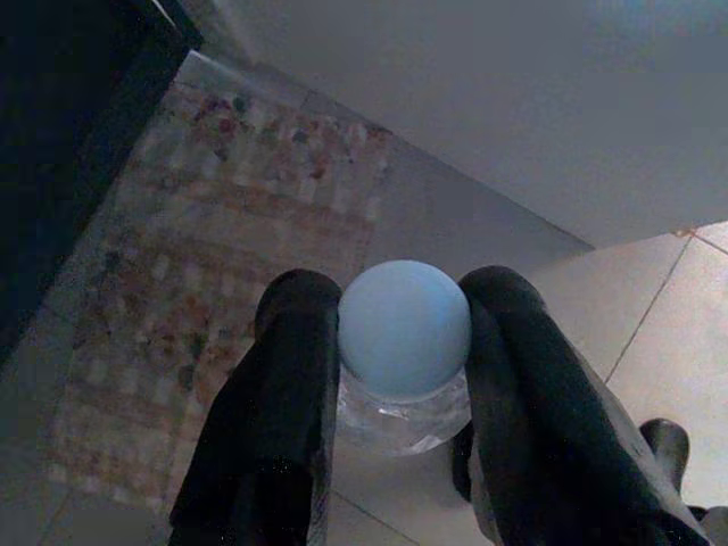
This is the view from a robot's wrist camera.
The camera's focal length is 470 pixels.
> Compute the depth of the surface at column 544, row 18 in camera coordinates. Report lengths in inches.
11.4 in or so.
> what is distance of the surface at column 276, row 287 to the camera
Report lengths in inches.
It's about 3.8 in away.
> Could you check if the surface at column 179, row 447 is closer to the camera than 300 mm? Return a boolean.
false
